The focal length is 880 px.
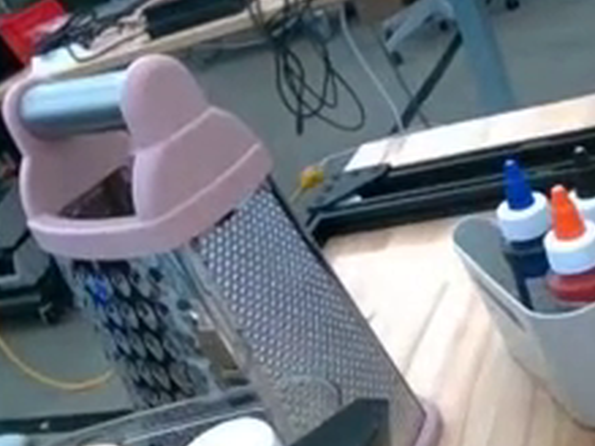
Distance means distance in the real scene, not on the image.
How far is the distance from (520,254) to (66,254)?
0.21 meters

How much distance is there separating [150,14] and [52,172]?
1941mm

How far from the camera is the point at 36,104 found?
0.43 meters

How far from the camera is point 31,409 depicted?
2.61 meters

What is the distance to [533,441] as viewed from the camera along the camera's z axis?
432 mm

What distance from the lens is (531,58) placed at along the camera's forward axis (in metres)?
3.21

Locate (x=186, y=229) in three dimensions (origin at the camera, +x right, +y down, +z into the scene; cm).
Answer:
(-4.4, 0.4, 37.7)

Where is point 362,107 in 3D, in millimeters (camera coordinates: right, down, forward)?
(238, -397, 3109)

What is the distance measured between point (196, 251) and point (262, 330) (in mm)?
48

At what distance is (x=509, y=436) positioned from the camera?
0.44m

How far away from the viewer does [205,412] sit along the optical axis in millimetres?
399

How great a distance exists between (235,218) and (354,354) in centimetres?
9.5

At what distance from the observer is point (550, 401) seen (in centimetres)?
45.3

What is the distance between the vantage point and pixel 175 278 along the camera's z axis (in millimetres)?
391

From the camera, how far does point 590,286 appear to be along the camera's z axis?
394 mm

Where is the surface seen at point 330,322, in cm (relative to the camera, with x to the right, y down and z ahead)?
(1.7, 4.8, 42.6)
